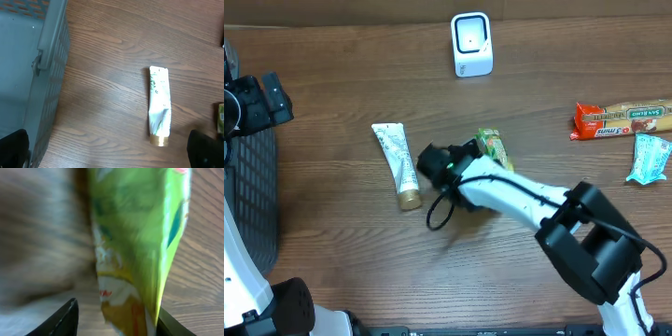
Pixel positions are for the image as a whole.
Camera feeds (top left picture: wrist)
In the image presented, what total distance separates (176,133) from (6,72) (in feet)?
1.66

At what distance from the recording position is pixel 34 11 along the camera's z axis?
34.6 centimetres

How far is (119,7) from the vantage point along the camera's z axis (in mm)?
444

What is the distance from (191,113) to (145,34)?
27.2 cm

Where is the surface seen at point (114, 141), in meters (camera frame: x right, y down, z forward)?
(0.006, 0.162, 0.429)

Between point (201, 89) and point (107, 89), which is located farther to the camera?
point (201, 89)

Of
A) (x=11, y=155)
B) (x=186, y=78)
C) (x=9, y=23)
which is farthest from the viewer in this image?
(x=186, y=78)

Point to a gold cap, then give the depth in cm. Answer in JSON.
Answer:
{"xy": [159, 140], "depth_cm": 39.6}

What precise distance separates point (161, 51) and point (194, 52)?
0.10 meters

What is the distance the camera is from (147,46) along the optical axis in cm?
44.9

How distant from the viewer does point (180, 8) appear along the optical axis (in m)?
0.46

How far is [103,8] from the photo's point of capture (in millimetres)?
438

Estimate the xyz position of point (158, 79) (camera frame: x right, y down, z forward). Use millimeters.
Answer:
(123, -11, 411)

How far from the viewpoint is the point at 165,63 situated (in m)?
0.45

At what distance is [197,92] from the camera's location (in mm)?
461

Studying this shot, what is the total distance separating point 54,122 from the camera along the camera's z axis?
1.354ft

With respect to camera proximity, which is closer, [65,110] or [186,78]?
[65,110]

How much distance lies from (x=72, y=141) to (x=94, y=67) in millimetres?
217
